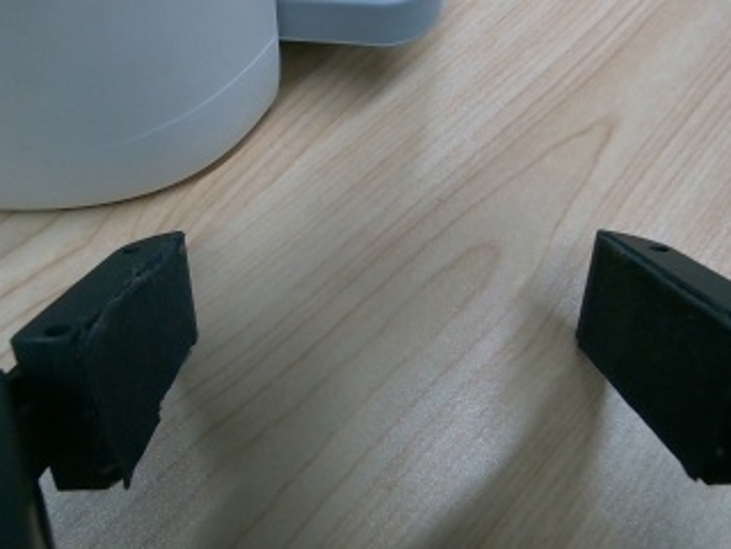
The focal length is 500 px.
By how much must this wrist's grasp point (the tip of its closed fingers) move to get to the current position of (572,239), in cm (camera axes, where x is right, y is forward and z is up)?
(3.9, 0.0, 1.4)

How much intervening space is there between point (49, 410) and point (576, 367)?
0.092 meters

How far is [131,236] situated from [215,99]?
0.036m

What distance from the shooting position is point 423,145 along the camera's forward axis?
0.122 m

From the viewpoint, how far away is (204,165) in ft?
0.367

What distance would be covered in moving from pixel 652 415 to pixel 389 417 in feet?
0.144

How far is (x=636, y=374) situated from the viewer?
0.247ft

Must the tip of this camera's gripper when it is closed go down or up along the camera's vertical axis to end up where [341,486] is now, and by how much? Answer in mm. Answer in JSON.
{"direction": "down", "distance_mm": 32}

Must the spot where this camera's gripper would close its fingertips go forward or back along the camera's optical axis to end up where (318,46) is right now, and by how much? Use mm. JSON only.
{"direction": "forward", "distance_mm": 22}

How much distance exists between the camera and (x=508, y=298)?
0.349ft

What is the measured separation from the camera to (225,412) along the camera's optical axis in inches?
3.71

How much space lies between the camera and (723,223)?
116 mm

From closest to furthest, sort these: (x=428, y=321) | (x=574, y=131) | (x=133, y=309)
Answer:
(x=133, y=309) → (x=428, y=321) → (x=574, y=131)

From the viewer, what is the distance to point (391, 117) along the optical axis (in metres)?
0.126

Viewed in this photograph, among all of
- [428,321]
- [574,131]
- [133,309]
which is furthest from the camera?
[574,131]

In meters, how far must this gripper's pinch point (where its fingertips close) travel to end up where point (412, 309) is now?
0.009

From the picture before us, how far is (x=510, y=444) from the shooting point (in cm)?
9.4

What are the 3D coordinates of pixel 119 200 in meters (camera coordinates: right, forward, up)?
(-0.055, 0.108, 0.017)

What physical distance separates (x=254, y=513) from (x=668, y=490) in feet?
0.247

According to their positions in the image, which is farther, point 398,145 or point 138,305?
point 398,145

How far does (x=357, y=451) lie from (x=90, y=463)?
0.148 feet

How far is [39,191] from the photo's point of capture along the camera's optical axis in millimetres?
100

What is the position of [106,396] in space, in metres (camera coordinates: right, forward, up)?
(-0.035, 0.065, -0.016)

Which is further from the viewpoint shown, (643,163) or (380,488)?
(643,163)

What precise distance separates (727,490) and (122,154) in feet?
0.430

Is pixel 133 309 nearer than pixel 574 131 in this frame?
Yes

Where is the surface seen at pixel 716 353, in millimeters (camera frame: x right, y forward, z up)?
(43, 61, -10)
